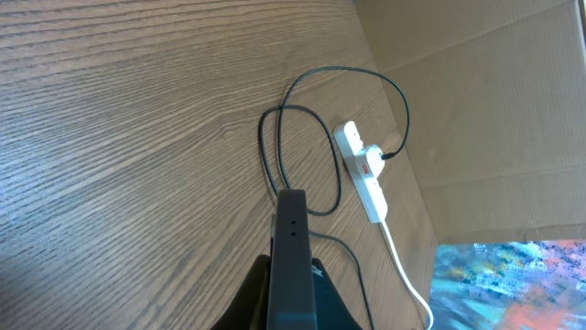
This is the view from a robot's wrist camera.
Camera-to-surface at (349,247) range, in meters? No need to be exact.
That's 0.51 meters.
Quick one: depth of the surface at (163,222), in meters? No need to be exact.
The surface at (163,222) sits about 0.26 meters away.
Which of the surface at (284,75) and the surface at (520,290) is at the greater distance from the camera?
My answer is the surface at (520,290).
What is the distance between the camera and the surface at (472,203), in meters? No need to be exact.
It's about 0.87 meters away.
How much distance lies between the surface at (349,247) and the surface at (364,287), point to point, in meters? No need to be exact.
Straight line: 0.08 meters.
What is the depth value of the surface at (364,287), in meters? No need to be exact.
The surface at (364,287) sits about 0.52 meters away.
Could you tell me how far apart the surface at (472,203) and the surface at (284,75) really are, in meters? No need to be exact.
I get 0.72 meters.
